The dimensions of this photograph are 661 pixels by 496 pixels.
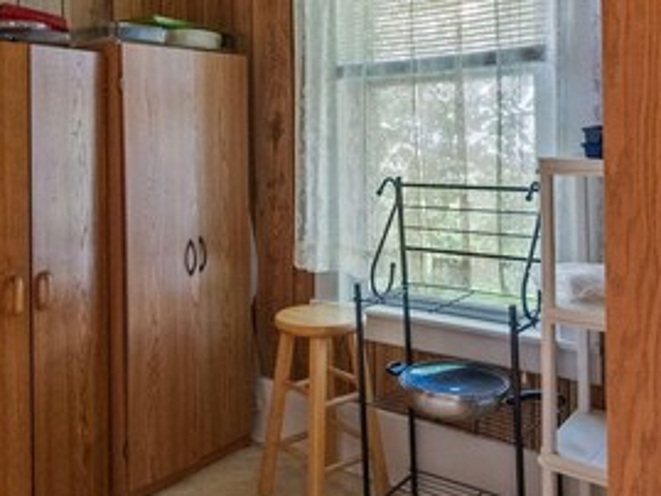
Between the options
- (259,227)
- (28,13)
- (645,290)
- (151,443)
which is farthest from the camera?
(259,227)

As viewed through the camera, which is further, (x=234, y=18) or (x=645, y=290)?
(x=234, y=18)

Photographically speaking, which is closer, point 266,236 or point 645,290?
point 645,290

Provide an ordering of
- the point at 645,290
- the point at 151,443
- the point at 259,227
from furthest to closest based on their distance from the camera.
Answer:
the point at 259,227 > the point at 151,443 > the point at 645,290

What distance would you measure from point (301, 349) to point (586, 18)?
1.65 metres

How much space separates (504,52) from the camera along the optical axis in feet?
7.41

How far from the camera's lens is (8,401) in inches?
85.4

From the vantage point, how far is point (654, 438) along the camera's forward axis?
0.94 meters

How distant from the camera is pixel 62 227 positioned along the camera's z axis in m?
2.27

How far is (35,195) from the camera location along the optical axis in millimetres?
2174

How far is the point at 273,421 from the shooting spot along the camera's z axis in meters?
2.57

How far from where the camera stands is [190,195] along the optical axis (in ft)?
8.56

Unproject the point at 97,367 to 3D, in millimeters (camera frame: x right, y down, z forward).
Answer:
(-804, 397, 2440)

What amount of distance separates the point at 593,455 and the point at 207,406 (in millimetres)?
1427

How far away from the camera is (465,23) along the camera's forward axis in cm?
234

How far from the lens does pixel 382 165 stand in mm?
2625

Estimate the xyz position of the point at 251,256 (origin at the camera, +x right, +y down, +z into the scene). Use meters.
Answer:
(-0.33, 0.02, 2.95)

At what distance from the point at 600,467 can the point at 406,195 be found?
110 centimetres

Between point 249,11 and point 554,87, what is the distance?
137 cm

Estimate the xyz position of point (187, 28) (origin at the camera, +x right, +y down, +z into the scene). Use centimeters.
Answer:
(-56, -86, 263)

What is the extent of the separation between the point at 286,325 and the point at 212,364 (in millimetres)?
480

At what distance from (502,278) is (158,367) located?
4.08 ft

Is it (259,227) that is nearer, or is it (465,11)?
(465,11)
